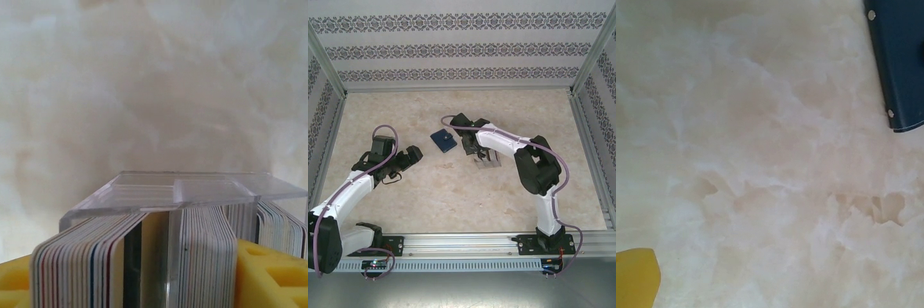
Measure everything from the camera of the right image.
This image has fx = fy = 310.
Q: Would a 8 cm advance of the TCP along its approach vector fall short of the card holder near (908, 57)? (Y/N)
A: Y.
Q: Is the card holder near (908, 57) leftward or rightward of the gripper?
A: right
